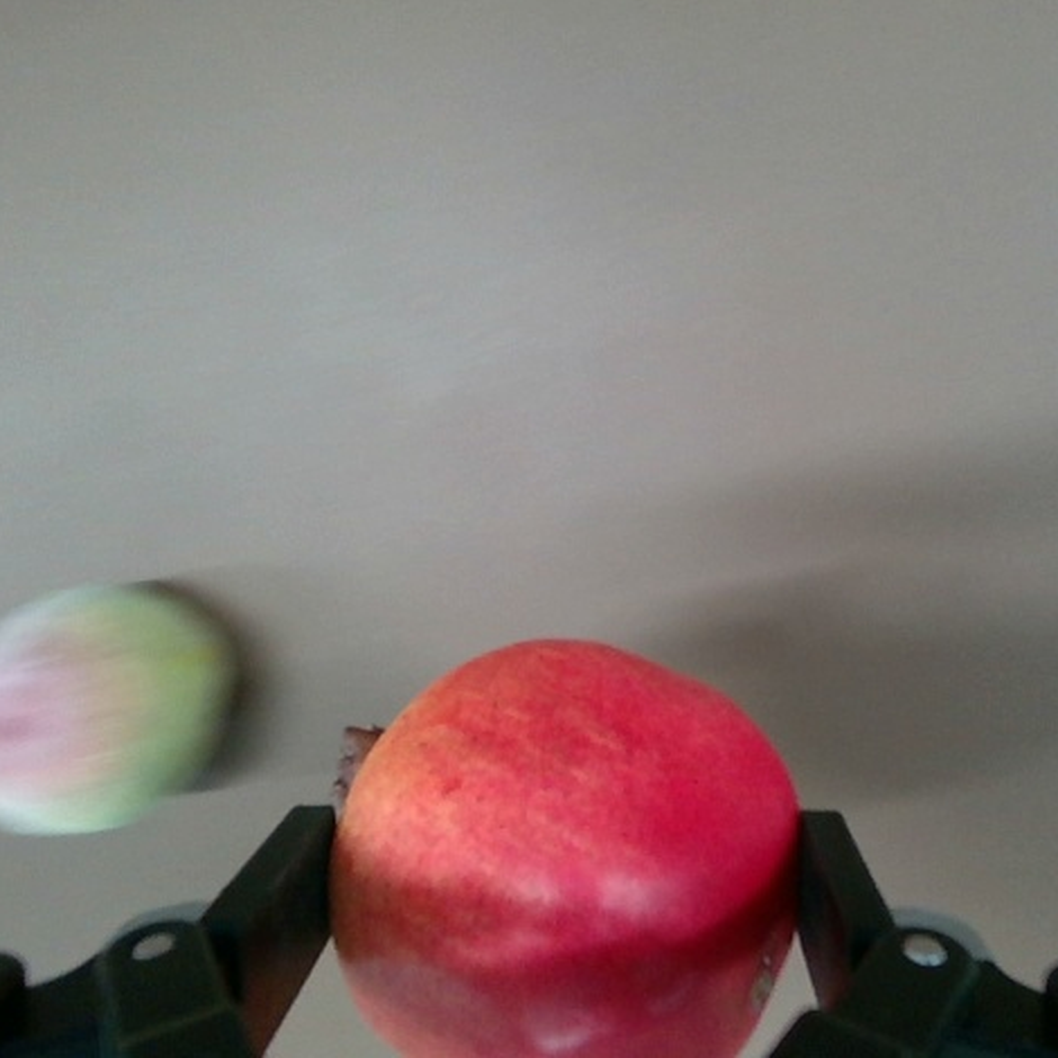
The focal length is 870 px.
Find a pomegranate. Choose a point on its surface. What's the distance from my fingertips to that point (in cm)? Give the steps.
Where the fingertips would meet: pixel (574, 838), depth: about 16.4 cm
Pomegranate: pixel (563, 856), depth: about 12.3 cm
Ahead = object depth - fingertip depth = 12.3 - 16.4 = -4.1 cm
Right of the fingertips: about 0.1 cm
Down from the fingertips: about -1.2 cm
Straight-line distance = sqrt(ahead^2 + right^2 + down^2) = sqrt((-4.1)^2 + 0.1^2 + (-1.2)^2) = 4.3 cm
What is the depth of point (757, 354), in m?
0.285
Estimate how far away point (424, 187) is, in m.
0.288
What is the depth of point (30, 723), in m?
0.255
